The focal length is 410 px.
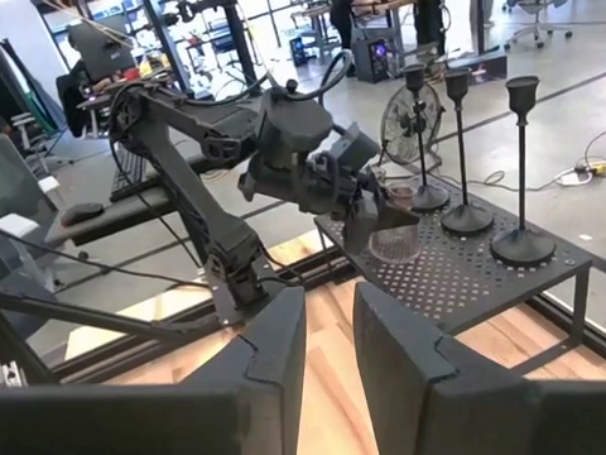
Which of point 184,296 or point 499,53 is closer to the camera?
point 184,296

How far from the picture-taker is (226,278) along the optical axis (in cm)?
68.2

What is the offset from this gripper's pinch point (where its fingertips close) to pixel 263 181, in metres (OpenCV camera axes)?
(-0.054, -0.072, 0.366)

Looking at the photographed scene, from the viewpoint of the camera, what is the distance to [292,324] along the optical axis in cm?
7.9

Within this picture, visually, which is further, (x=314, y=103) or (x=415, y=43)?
(x=415, y=43)

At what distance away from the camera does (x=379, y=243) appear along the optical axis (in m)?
0.544

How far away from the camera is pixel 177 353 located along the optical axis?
689mm

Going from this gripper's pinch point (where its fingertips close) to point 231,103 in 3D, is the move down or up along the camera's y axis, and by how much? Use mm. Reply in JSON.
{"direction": "up", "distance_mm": 180}

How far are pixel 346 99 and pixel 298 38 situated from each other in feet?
4.840

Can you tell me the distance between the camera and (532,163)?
8.485 feet

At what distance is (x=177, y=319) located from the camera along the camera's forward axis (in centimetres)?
73.7

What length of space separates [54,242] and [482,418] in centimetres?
126.1

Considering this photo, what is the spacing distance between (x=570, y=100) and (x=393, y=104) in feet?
5.234

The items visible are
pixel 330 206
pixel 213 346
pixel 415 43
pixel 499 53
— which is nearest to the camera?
pixel 330 206

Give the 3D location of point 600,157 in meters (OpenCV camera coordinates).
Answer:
(1.753, -0.413, 2.440)

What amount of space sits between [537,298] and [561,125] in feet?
9.426

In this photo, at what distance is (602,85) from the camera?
328.2cm

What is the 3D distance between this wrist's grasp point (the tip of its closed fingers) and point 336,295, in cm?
62.2

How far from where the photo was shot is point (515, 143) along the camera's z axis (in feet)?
9.429

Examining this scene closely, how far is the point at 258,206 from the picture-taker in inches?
119.32

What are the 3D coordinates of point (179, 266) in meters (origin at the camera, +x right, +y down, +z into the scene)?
(-0.774, 0.242, 2.552)

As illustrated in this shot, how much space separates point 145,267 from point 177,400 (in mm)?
2835

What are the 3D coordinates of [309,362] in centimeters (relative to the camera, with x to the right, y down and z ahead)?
(1.0, 20.0, 60.9)

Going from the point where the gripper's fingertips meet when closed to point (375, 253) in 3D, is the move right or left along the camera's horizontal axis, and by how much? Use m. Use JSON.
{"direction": "right", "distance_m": 0.090}

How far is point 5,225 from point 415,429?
1.991 m

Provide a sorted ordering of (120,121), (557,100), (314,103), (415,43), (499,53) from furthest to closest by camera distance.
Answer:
(415,43), (499,53), (557,100), (120,121), (314,103)

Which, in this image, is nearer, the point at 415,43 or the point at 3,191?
the point at 3,191
